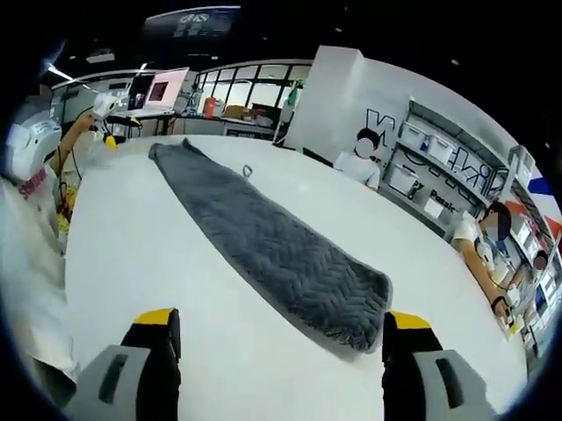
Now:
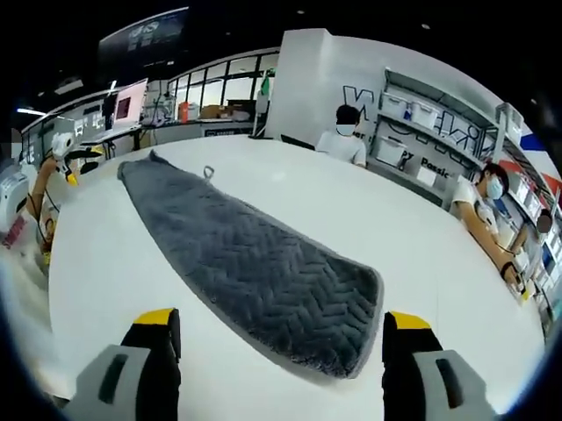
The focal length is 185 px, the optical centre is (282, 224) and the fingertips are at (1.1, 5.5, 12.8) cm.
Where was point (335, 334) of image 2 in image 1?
[359, 316]
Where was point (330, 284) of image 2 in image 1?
[351, 282]
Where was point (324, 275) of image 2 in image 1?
[347, 274]
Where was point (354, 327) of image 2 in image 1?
[373, 313]
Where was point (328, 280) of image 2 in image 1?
[350, 278]
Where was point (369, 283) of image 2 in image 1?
[381, 285]
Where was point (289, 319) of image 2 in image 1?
[324, 302]
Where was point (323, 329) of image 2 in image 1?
[349, 312]
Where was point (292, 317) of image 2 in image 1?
[326, 301]
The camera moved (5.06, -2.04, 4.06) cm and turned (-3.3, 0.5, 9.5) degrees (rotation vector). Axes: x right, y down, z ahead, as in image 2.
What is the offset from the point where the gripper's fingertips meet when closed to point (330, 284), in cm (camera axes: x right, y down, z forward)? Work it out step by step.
Same point in image 1: (351, 282)
Lens distortion: too large to triangulate
Depth by eye ≈ 20.4 cm
Right of the camera ≈ 5.7 cm
Down from the camera ≈ 7.1 cm
Offset = (right, down, depth) - fingertips = (5.7, 7.1, 20.4) - (1.1, 5.5, 12.8) = (4.6, 1.6, 7.6) cm
Between the fingers? no
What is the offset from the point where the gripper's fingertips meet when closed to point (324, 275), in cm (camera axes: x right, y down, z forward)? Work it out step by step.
Same point in image 1: (347, 274)
Lens distortion: too large to triangulate
Depth by eye ≈ 21.6 cm
Right of the camera ≈ 5.1 cm
Down from the camera ≈ 6.2 cm
Offset = (right, down, depth) - fingertips = (5.1, 6.2, 21.6) - (1.1, 5.5, 12.8) = (4.0, 0.7, 8.8) cm
Between the fingers? no
